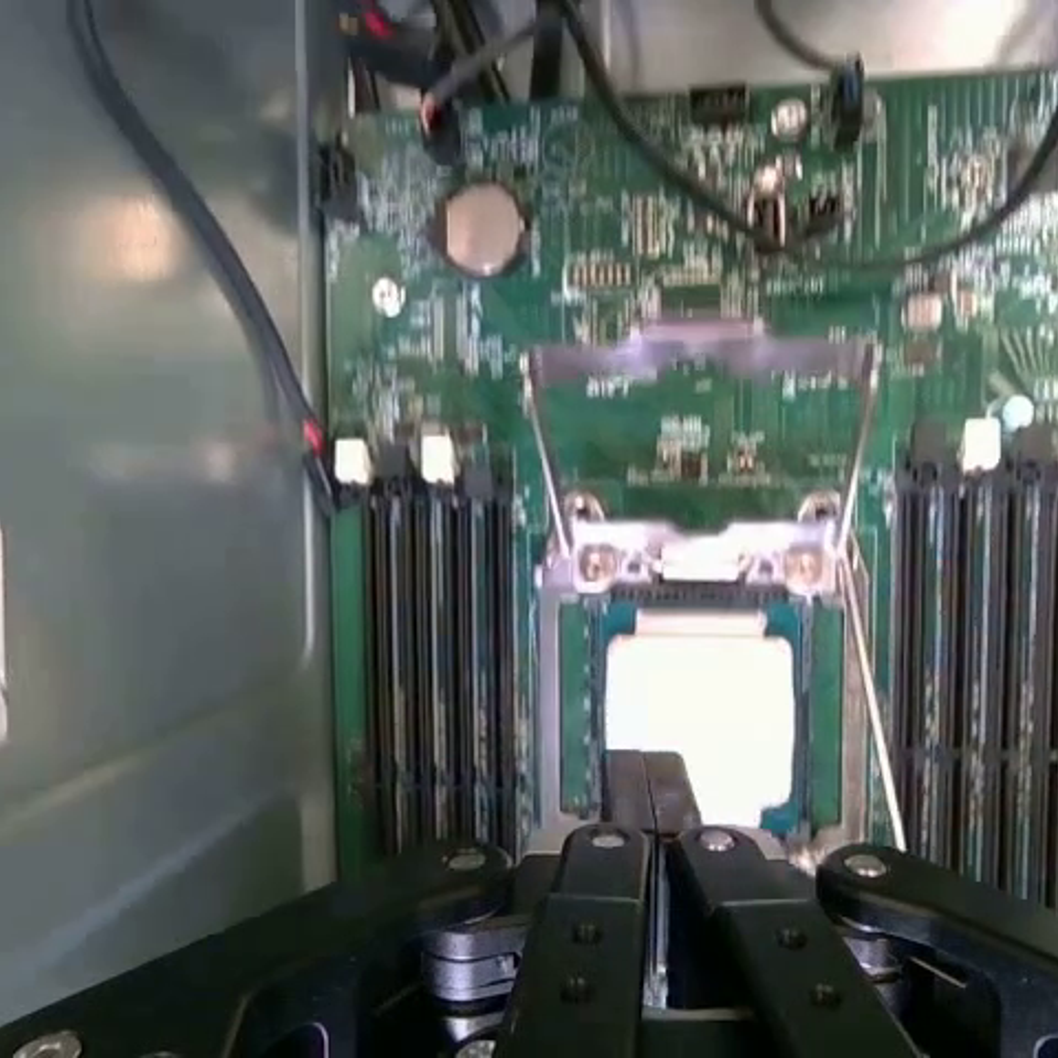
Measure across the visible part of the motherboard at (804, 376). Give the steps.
Physical span ≈ 17.2 cm
Opposite edges: (804, 87), (804, 847)
Span in the image = 847 - 87 = 760 px
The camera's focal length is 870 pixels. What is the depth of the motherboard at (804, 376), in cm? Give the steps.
Distance from the camera = focal length × physical span / span in the image = 870 × 17.2 / 760 = 19.7 cm
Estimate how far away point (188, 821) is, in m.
0.165
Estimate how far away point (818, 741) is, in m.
0.197
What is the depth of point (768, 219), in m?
0.183
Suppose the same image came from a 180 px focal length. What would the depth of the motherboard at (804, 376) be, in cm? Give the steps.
Distance from the camera = focal length × physical span / span in the image = 180 × 17.2 / 760 = 4.1 cm
